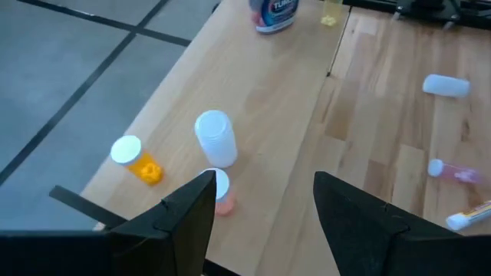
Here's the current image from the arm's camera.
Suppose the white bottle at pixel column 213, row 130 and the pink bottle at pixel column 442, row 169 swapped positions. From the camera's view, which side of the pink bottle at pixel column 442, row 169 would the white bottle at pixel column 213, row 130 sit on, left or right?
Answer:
Right
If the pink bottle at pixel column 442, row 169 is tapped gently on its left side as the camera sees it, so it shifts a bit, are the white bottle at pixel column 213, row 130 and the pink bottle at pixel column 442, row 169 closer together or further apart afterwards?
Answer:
Further apart
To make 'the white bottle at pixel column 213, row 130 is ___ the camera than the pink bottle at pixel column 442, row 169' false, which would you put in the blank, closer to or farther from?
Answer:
Farther from
